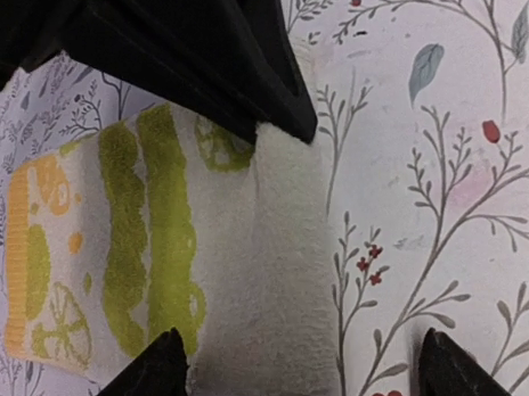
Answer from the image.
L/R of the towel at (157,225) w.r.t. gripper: left
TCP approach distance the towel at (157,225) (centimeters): 5.6
